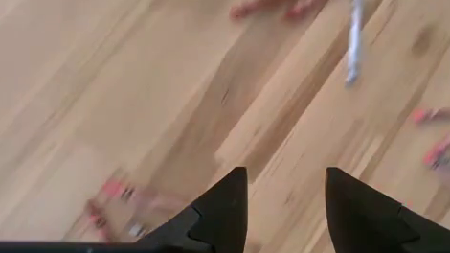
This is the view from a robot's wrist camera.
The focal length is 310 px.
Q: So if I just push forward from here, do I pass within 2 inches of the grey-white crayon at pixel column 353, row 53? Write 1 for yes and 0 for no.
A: 0
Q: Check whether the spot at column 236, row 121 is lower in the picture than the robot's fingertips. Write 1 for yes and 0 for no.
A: 0
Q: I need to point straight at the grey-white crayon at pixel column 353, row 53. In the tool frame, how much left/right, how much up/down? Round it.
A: right: 8 centimeters, up: 2 centimeters
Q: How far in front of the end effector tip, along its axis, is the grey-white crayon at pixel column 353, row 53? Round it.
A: 21 centimeters
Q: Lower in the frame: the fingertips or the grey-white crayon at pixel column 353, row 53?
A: the fingertips
